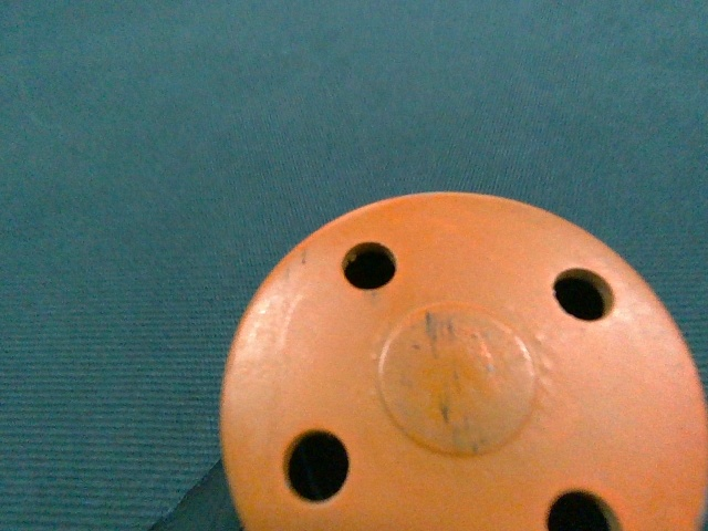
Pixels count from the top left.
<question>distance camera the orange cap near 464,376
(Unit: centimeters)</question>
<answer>Approx. 6.4 cm.</answer>
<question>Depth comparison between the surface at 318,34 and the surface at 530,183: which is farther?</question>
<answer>The surface at 318,34.</answer>
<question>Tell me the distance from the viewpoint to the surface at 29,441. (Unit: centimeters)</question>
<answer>Approx. 15.7 cm.</answer>
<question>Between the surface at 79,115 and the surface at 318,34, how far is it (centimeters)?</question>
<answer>Approx. 16.6 cm.</answer>
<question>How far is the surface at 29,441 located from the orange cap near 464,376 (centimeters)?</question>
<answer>Approx. 16.8 cm.</answer>
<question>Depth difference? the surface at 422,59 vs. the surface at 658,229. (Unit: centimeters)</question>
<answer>Approx. 9.3 cm.</answer>
